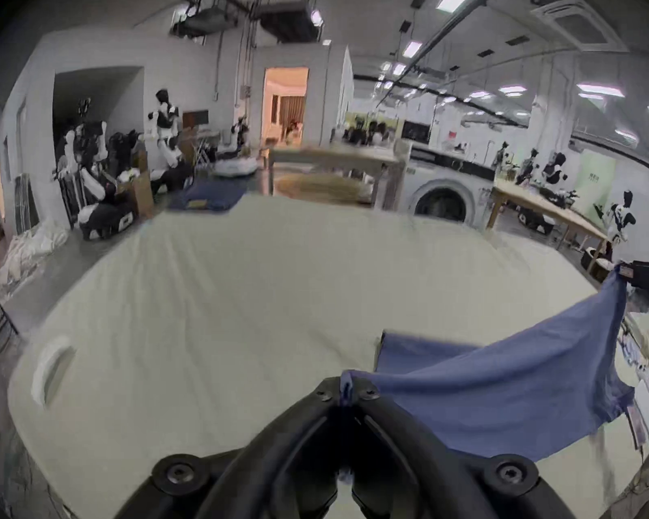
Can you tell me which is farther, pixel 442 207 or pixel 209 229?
pixel 442 207

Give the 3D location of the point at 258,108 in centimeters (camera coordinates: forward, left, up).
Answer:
(516.1, 178.6, 398.6)

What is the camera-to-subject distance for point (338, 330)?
389 mm

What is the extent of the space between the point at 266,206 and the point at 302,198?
1.970 feet

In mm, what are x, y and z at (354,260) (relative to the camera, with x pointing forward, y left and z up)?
(584, -77, -3)

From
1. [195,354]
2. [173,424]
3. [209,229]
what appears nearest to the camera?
[173,424]

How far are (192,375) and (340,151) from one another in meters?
1.354

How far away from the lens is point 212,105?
4.450 metres

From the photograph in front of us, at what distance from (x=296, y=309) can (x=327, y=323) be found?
0.064 metres

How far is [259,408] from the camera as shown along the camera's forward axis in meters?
0.262

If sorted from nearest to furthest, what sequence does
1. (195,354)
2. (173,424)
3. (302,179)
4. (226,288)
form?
(173,424), (195,354), (226,288), (302,179)

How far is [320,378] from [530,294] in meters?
0.660

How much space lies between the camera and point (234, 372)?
0.995 ft

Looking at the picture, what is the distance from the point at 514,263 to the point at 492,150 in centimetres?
735.1

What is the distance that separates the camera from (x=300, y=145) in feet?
4.815

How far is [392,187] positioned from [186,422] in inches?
57.15

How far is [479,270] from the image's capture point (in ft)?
1.953

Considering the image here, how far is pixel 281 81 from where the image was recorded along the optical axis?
16.858 feet

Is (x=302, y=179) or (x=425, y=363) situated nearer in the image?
(x=425, y=363)

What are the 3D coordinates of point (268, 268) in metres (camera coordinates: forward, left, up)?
(0.524, 0.130, -0.019)

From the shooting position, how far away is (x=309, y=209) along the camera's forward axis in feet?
2.842

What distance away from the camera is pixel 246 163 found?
3403mm

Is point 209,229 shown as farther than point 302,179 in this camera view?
No
